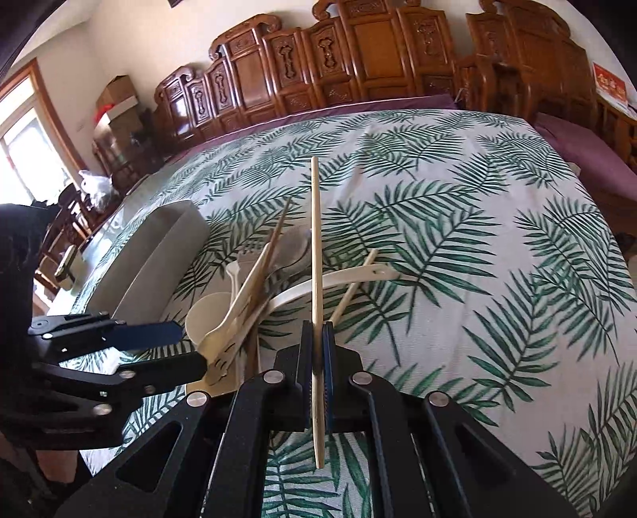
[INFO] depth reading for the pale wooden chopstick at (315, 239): 15.5 cm.
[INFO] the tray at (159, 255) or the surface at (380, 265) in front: The surface at (380, 265).
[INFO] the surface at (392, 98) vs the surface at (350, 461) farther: The surface at (392, 98).
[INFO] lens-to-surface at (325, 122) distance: 48.0 cm.
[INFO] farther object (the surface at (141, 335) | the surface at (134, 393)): The surface at (141, 335).
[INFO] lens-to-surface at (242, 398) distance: 6.6 cm.
